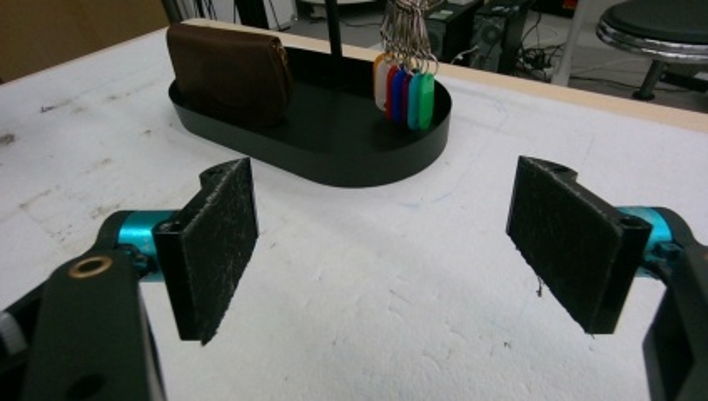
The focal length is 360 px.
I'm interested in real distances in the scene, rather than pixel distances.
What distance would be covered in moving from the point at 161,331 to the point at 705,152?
1.303 ft

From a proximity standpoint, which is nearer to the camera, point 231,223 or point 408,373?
point 231,223

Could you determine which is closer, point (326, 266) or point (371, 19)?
point (326, 266)

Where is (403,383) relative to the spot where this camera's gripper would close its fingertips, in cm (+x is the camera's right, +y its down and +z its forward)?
(1.5, 7.7, 5.7)

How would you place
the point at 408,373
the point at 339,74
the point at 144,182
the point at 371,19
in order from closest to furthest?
the point at 408,373
the point at 144,182
the point at 339,74
the point at 371,19

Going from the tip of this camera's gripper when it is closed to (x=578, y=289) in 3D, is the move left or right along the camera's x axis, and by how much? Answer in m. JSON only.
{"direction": "right", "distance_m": 0.044}

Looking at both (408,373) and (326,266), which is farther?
(326,266)

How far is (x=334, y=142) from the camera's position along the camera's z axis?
0.319m

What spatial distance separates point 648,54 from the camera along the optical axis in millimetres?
768

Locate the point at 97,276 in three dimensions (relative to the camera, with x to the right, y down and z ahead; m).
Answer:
(-0.046, 0.014, 0.065)

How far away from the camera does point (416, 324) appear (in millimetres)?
189

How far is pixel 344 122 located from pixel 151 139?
19.0cm

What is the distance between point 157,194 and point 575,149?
0.336 m

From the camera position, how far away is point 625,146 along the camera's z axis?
287mm

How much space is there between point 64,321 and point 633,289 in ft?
0.793

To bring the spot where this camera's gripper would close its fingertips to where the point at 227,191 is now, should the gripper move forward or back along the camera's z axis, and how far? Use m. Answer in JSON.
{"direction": "back", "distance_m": 0.019}

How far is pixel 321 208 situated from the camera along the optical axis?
26.1cm

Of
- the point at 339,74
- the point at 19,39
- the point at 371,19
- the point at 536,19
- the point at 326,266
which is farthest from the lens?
the point at 371,19

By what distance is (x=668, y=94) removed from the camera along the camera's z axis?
59.09 inches

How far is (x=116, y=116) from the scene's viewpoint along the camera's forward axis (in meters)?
0.397

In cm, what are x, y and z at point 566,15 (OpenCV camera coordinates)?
(141.1, -122.2, 236.9)

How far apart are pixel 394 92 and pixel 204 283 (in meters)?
0.252

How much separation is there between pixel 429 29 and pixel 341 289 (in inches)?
59.19

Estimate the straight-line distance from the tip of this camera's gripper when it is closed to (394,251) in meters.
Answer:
0.118

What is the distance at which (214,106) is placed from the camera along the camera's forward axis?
1.132 feet

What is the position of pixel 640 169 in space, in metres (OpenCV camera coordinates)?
(0.213, -0.023, 0.266)

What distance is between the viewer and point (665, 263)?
0.075 meters
